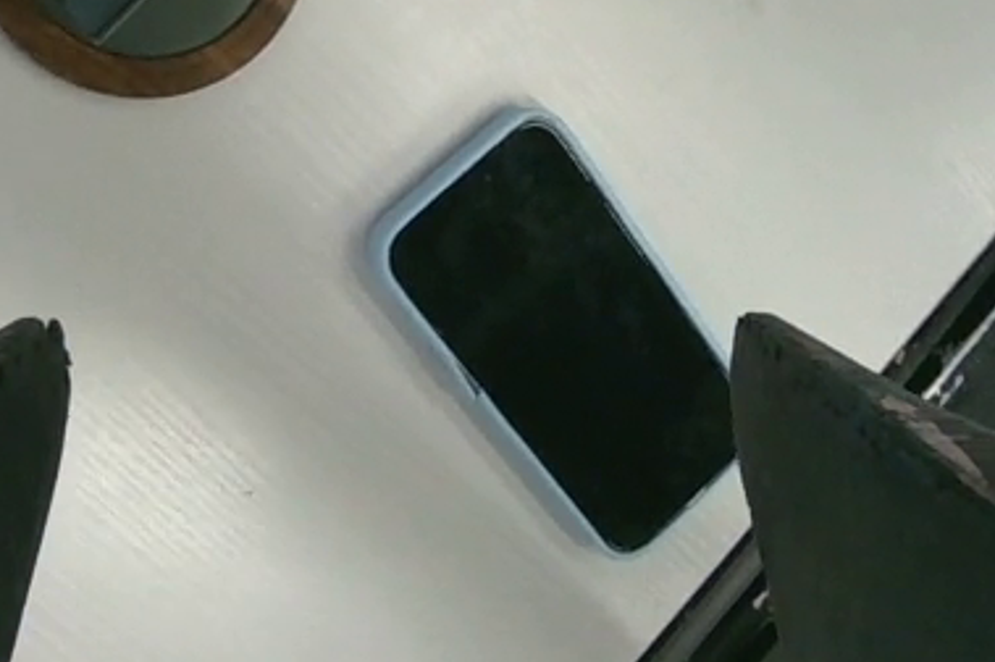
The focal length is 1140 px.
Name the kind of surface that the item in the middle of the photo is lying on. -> a whitish, flat surface
For a two-finger grasp, how wide is the blue-cased phone at x=560, y=327 in m? Answer in a sentence. -> My estimate is 0.08 metres.
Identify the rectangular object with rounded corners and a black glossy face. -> a smartphone in a case
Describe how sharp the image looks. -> slightly soft and grainy
